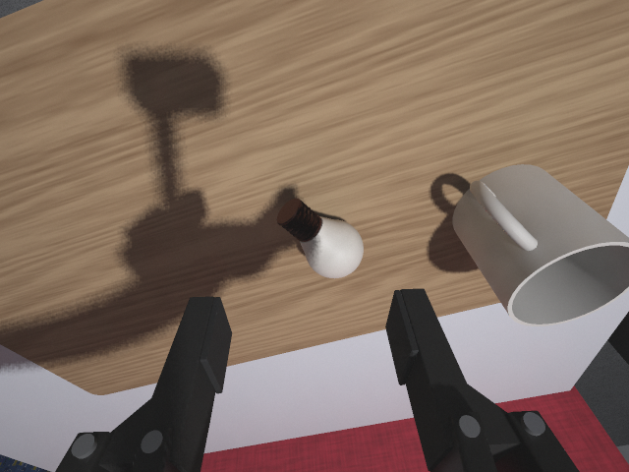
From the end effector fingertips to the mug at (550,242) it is 180 mm.
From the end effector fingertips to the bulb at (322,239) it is 138 mm.
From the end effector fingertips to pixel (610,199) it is 338 mm.
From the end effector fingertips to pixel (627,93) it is 289 mm.
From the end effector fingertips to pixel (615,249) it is 246 mm.
